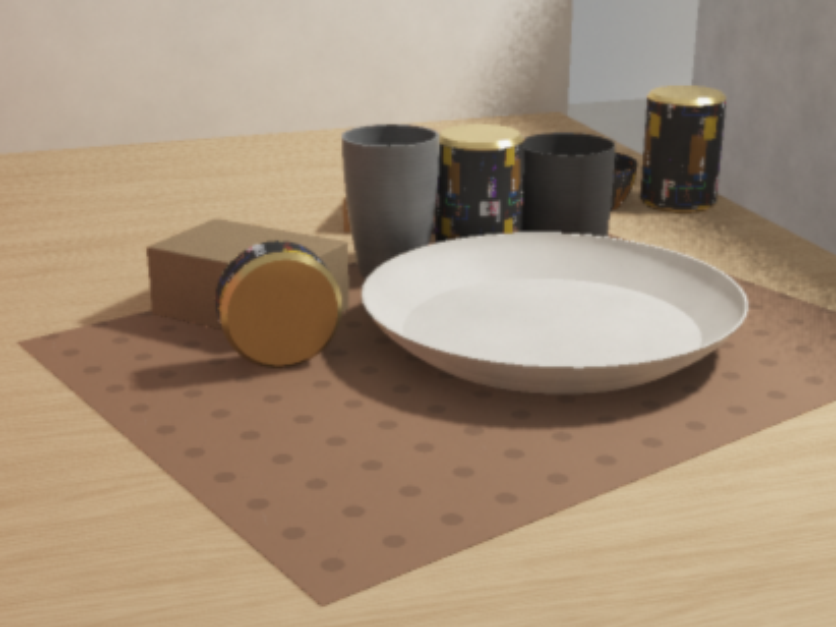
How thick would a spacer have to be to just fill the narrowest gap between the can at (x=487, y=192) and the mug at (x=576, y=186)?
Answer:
0.8 cm
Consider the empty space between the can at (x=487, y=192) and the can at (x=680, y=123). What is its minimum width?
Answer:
19.1 cm
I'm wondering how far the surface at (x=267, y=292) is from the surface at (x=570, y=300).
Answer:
25.8 cm
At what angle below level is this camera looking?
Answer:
21 deg
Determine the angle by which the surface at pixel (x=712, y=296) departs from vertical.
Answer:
44 deg
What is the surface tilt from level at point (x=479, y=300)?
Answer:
0 deg
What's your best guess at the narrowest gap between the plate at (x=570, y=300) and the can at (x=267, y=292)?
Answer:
1.9 cm
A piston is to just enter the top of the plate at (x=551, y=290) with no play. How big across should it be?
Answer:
27.4 cm
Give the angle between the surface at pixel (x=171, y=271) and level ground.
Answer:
90 deg
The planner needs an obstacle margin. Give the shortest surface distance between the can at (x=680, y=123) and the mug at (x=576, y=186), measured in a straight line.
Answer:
10.3 cm
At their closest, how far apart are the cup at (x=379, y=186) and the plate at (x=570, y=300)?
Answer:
1.5 cm
